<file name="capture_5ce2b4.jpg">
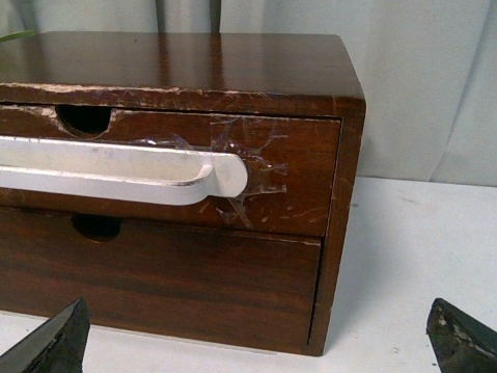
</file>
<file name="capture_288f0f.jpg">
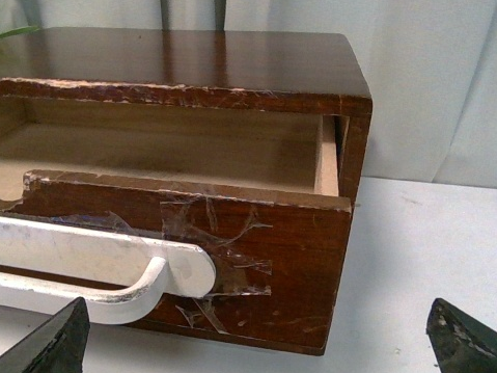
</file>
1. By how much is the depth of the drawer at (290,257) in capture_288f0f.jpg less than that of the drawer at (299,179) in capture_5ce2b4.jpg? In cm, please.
8.8 cm
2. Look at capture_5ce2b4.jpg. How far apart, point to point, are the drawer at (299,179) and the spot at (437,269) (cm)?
Roughly 27.1 cm
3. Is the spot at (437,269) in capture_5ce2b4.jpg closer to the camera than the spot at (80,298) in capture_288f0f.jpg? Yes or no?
No
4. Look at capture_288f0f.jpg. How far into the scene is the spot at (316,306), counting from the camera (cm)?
Roughly 18.2 cm
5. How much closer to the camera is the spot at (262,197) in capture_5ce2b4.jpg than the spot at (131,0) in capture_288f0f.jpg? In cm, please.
27.4 cm
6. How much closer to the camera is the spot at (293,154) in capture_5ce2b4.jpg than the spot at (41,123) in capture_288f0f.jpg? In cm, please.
18.2 cm
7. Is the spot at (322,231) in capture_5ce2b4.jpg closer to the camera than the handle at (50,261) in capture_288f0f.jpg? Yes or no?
No
